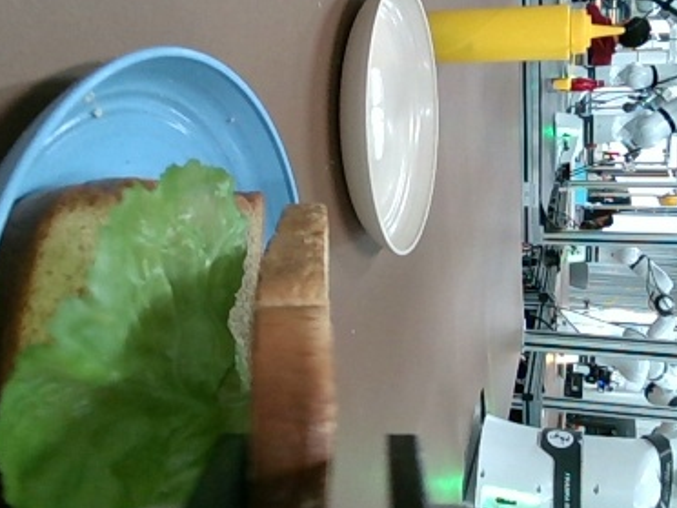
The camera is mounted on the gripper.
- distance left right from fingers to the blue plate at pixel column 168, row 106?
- left: 64mm
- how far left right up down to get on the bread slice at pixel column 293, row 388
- left: 2mm, up: 33mm
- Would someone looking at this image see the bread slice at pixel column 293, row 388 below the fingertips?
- no
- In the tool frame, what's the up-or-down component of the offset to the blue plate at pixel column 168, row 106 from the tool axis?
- up: 91mm
